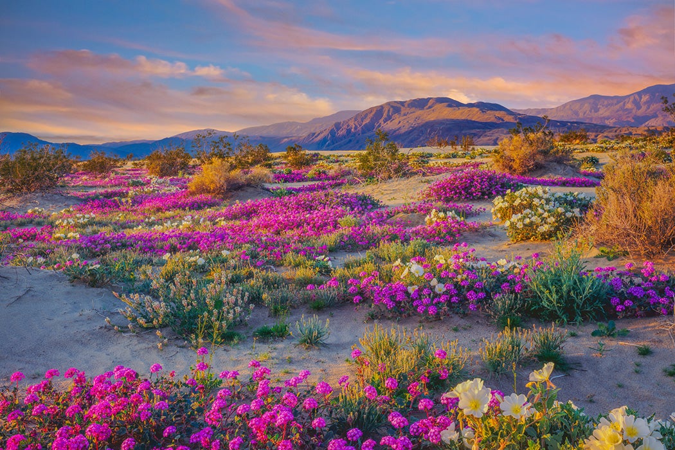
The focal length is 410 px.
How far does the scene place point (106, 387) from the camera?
9.52ft

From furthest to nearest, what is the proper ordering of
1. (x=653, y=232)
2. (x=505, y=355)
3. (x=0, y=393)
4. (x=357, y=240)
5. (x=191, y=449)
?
(x=357, y=240)
(x=653, y=232)
(x=505, y=355)
(x=0, y=393)
(x=191, y=449)

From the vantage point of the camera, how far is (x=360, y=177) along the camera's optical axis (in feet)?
76.9

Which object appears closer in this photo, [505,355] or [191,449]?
[191,449]

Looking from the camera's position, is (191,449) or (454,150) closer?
(191,449)

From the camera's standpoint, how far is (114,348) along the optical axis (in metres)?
4.56

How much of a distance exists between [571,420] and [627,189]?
6346 mm

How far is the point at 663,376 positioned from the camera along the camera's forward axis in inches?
147

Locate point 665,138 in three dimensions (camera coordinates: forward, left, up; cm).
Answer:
(3158, -2550, 672)

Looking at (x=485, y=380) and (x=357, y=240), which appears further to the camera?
(x=357, y=240)

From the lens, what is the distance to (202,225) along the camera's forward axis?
12367 millimetres

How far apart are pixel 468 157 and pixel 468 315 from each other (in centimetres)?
3407

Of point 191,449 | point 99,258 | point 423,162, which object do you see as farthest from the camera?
point 423,162

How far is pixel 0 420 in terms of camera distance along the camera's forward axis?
9.50 ft

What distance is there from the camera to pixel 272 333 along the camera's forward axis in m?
4.95

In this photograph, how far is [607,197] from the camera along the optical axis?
25.7 feet

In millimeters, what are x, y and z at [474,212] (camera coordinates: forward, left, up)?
(12727, -4298, 393)

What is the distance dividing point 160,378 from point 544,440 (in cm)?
322

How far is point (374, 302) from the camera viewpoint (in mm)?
5562

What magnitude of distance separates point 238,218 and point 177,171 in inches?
896

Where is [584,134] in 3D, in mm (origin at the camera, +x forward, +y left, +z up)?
(44875, -27224, 10045)

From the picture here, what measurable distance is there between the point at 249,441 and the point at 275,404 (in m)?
0.41

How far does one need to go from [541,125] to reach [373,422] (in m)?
25.8
